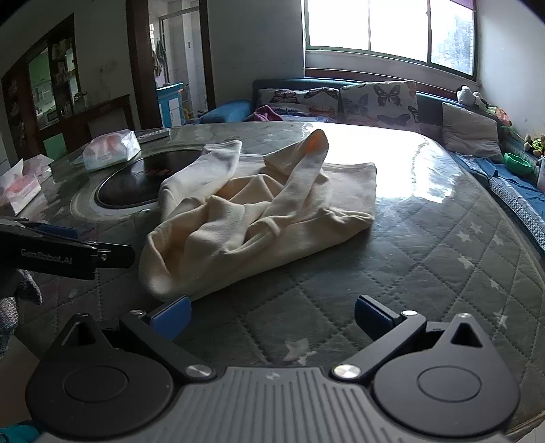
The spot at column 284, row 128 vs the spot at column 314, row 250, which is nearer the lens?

the spot at column 314, row 250

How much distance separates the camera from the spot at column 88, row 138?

217.8 centimetres

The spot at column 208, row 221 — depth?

22.6 centimetres

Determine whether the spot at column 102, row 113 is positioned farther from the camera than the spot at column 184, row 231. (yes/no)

yes

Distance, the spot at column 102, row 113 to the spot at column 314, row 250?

260.5 centimetres

